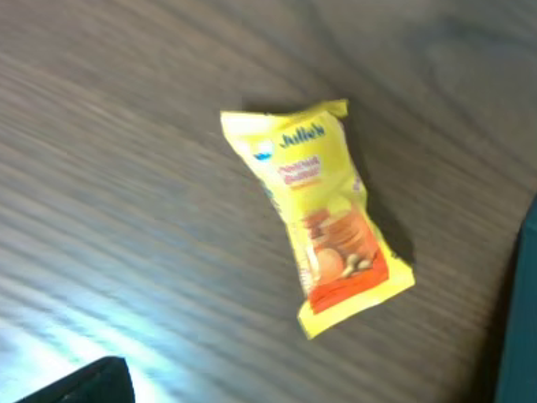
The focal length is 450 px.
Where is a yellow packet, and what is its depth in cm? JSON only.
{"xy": [291, 145], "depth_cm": 21.6}
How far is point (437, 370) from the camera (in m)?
0.265
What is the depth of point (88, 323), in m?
0.234
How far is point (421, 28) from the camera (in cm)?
26.1
